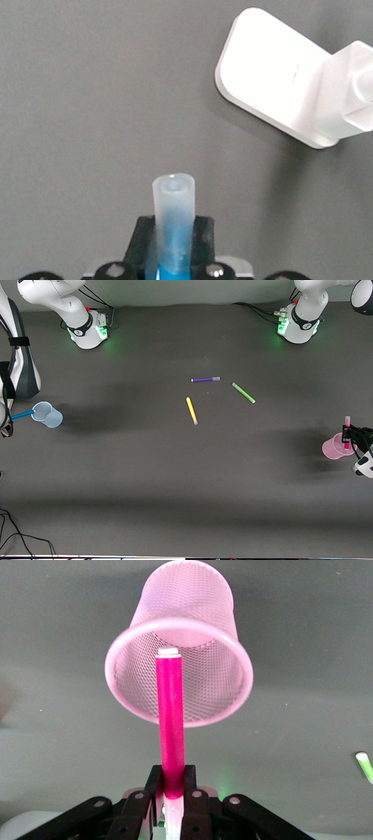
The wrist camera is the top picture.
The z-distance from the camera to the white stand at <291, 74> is 460mm.
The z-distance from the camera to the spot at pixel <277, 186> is 440mm.
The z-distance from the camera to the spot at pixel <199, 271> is 122mm.
